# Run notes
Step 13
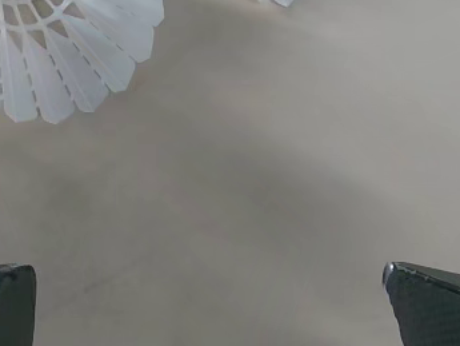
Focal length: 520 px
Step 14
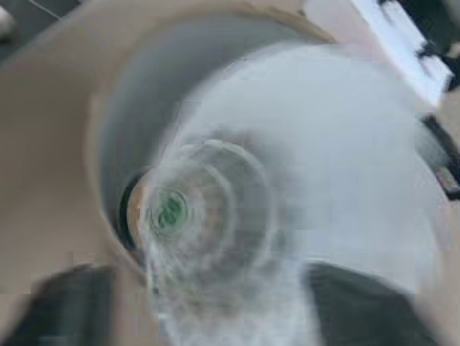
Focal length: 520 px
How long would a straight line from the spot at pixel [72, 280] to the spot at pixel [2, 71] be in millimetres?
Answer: 194 millimetres
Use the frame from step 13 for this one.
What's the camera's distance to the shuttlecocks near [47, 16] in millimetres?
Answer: 164 millimetres
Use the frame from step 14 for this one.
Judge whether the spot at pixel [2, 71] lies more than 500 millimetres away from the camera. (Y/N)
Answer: N
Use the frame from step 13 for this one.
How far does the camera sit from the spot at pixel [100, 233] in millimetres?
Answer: 134 millimetres
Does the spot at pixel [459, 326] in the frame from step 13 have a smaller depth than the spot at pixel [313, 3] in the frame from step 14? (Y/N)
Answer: Y
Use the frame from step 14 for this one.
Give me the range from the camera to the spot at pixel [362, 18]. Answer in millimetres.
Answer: 176 millimetres
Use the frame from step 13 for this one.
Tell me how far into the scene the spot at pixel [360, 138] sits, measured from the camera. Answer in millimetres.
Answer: 154 millimetres
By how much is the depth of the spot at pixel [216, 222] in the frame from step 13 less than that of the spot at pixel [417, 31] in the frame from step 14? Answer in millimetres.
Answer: 51 millimetres
